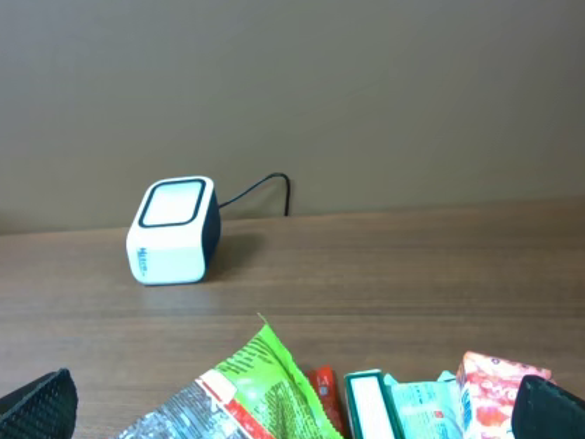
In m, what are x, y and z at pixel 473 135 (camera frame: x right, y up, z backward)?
(0.225, 0.104, -0.565)

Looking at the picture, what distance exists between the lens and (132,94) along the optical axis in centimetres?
60.7

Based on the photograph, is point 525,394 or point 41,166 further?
point 41,166

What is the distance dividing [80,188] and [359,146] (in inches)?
16.54

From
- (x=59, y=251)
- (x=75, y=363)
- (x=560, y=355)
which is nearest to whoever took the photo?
(x=560, y=355)

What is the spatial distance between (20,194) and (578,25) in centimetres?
78.6

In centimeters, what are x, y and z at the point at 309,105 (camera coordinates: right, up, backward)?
(2.1, 14.3, -57.8)

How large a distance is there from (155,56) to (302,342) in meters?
0.41

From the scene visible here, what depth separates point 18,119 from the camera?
25.54 inches

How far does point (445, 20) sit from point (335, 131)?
0.18 m

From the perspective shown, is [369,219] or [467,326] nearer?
[467,326]

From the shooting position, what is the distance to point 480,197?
1.968 feet

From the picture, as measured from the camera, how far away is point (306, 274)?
1.635ft

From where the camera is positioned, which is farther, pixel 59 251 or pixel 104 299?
pixel 59 251

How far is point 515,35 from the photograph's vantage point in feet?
1.67

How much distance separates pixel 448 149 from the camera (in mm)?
578

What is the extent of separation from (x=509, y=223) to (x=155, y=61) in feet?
1.58

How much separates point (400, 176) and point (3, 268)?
0.55m

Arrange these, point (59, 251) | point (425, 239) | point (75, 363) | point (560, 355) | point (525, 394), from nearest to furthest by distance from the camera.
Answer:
point (525, 394) < point (560, 355) < point (75, 363) < point (425, 239) < point (59, 251)

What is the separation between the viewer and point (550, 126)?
547mm

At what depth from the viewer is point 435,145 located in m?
0.58

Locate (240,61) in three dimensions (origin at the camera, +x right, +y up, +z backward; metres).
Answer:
(-0.064, 0.196, -0.566)

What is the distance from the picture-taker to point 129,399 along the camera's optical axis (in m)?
0.36
